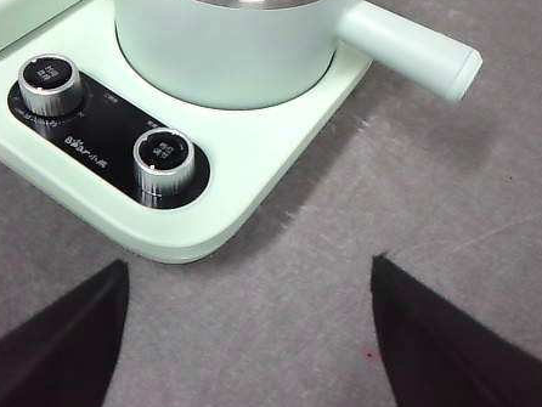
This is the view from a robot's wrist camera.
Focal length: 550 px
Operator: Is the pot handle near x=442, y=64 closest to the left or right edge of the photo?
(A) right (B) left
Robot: A
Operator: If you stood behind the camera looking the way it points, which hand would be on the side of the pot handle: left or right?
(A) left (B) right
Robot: B
